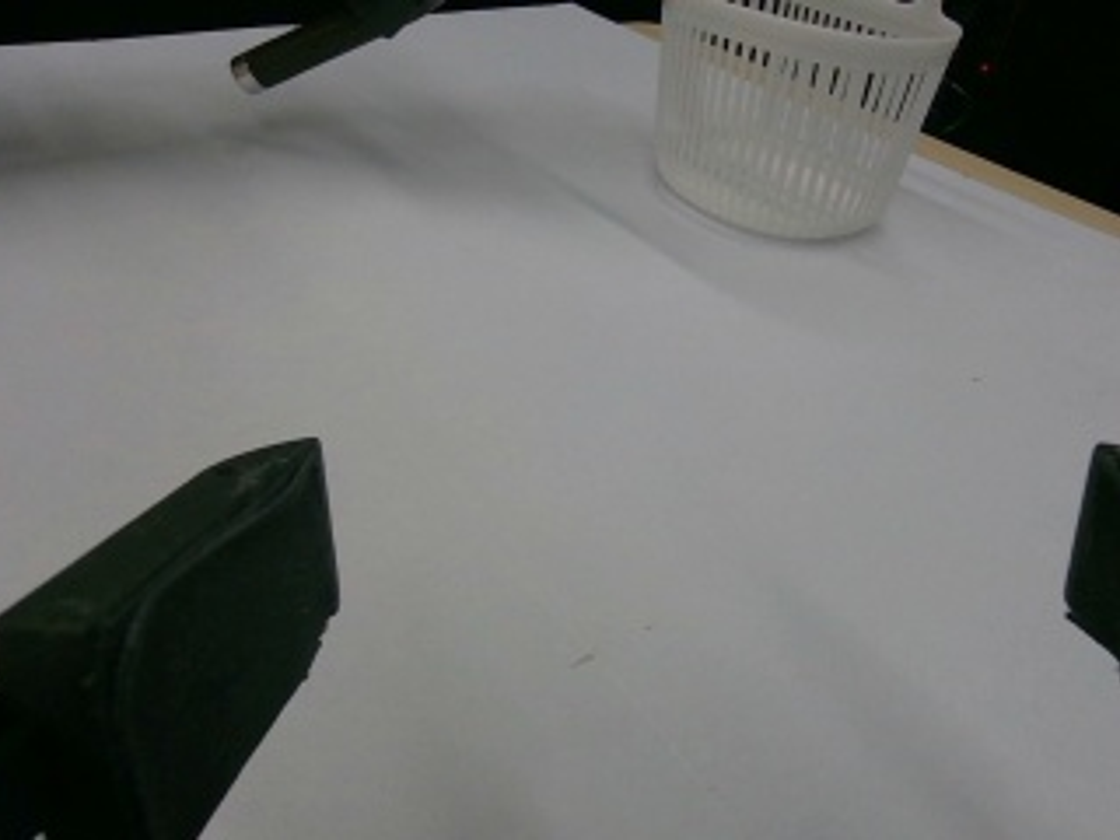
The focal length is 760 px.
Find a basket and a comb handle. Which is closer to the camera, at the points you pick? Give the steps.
Basket: pixel (806, 103), depth ≈ 31.9 cm
Comb handle: pixel (316, 43), depth ≈ 36.4 cm
Compare the depths: 31.9 < 36.4
Closer: basket
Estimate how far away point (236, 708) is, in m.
0.065
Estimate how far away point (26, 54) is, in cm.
44.7
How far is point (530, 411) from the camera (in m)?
0.255
